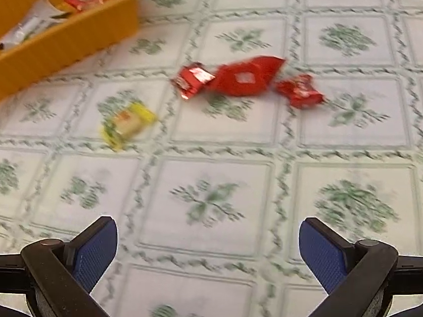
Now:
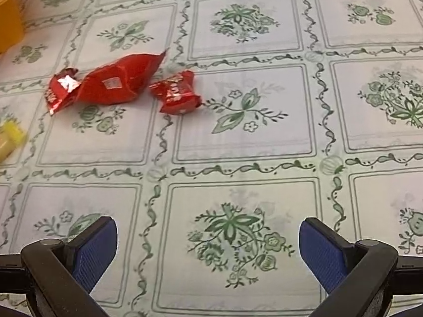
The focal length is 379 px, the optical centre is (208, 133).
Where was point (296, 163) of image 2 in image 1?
[397, 153]
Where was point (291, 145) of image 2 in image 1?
[393, 140]
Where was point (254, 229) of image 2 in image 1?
[368, 201]
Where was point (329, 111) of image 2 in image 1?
[420, 116]
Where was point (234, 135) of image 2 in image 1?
[348, 129]
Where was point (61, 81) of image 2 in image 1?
[193, 71]
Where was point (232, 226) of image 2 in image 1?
[350, 198]
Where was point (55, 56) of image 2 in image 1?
[176, 51]
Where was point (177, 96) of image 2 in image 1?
[305, 93]
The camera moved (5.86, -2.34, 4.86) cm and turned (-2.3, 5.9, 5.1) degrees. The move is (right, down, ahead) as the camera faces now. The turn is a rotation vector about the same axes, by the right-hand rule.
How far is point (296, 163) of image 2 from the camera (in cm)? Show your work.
Match in image 1: (397, 153)
Lens distortion: too large to triangulate
Depth ≈ 20.7 cm
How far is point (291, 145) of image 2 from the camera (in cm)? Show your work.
Match in image 1: (393, 140)
Lens distortion: too large to triangulate
Depth ≈ 21.5 cm
